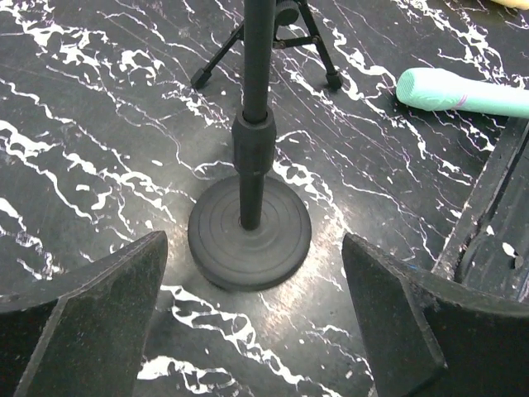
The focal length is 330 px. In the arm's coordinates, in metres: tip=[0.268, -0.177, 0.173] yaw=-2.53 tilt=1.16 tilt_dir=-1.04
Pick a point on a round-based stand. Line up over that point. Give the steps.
Round-based stand: pixel (240, 260)
Spot straight below the gripper: (226, 263)
Offset right in the picture: about 0.012 m
Offset up in the picture: about 0.004 m
Picture right, in the arm's axes = (cos(yaw), sin(yaw)) = (cos(-2.53), sin(-2.53)) = (-0.819, -0.574)
Picture up, in the arm's axes = (-sin(yaw), cos(yaw)) = (0.574, -0.819)
Move = offset right * picture right + offset up * picture up = 0.012 * (-0.819, -0.574) + 0.004 * (0.574, -0.819) = (-0.008, -0.010) m
New position = tip + move = (0.268, -0.177) + (-0.008, -0.010) = (0.260, -0.187) m
Length of the move = sqrt((-0.008)^2 + (-0.010)^2) = 0.013 m
Lined up before moving (within 0.02 m)? 0.013 < 0.02, so yes
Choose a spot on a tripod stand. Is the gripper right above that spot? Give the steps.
Tripod stand: pixel (287, 18)
Spot straight below the gripper: (226, 263)
Offset right in the picture: about 0.041 m
Offset up in the picture: about 0.205 m
Picture right, in the arm's axes = (cos(yaw), sin(yaw)) = (cos(-2.53), sin(-2.53)) = (-0.819, -0.574)
Picture up, in the arm's axes = (-sin(yaw), cos(yaw)) = (0.574, -0.819)
Move = offset right * picture right + offset up * picture up = 0.041 * (-0.819, -0.574) + 0.205 * (0.574, -0.819) = (0.084, -0.191) m
New position = tip + move = (0.268, -0.177) + (0.084, -0.191) = (0.352, -0.368) m
Length of the move = sqrt(0.084^2 + (-0.191)^2) = 0.209 m
Lined up (within 0.02 m)? 0.209 >= 0.02, so no
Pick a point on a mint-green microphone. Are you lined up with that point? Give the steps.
Mint-green microphone: pixel (426, 88)
Spot straight below the gripper: (226, 263)
Offset right in the picture: about 0.209 m
Offset up in the picture: about 0.188 m
Picture right, in the arm's axes = (cos(yaw), sin(yaw)) = (cos(-2.53), sin(-2.53)) = (-0.819, -0.574)
Picture up, in the arm's axes = (-sin(yaw), cos(yaw)) = (0.574, -0.819)
Move = offset right * picture right + offset up * picture up = 0.209 * (-0.819, -0.574) + 0.188 * (0.574, -0.819) = (-0.063, -0.274) m
New position = tip + move = (0.268, -0.177) + (-0.063, -0.274) = (0.205, -0.451) m
Length of the move = sqrt((-0.063)^2 + (-0.274)^2) = 0.281 m
Lined up (within 0.02 m)? 0.281 >= 0.02, so no
